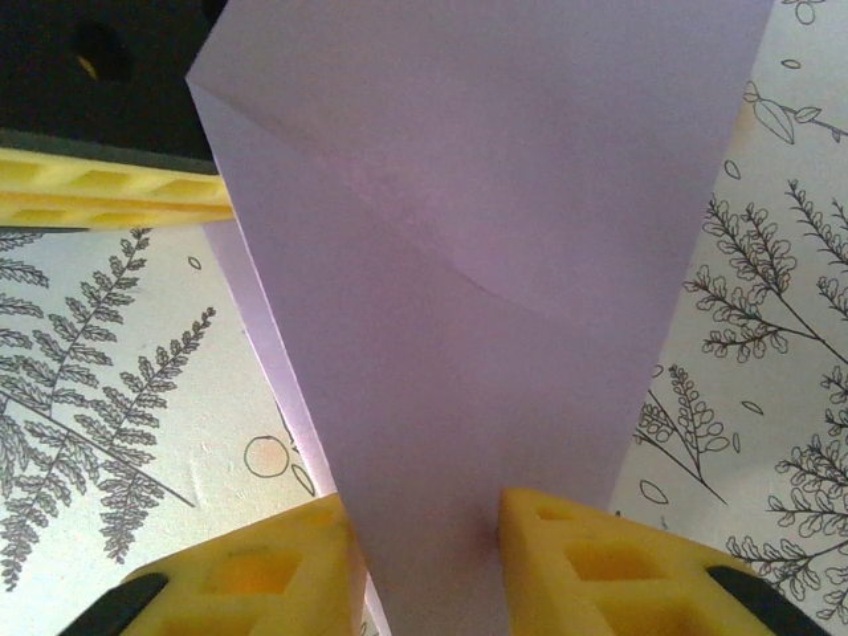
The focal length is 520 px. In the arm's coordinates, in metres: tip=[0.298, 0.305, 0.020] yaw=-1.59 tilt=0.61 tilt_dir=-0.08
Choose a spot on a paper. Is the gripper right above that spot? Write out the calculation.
Paper: at (469, 182)
Where the gripper would land: (434, 514)
Error right in the picture: about 0.008 m
Error up in the picture: about 0.063 m
Picture right, in the arm's axes = (cos(yaw), sin(yaw)) = (cos(-1.59), sin(-1.59)) = (-0.019, -1.000)
Picture up, in the arm's axes = (-sin(yaw), cos(yaw)) = (1.000, -0.019)
Move = error right * picture right + error up * picture up = 0.008 * (-0.019, -1.000) + 0.063 * (1.000, -0.019) = (0.063, -0.009) m
Goal = tip + move = (0.298, 0.305) + (0.063, -0.009) = (0.361, 0.296) m
Distance to move = sqrt(0.063^2 + (-0.009)^2) = 0.064 m
Lined up (within 0.02 m)? 0.064 >= 0.02, so no
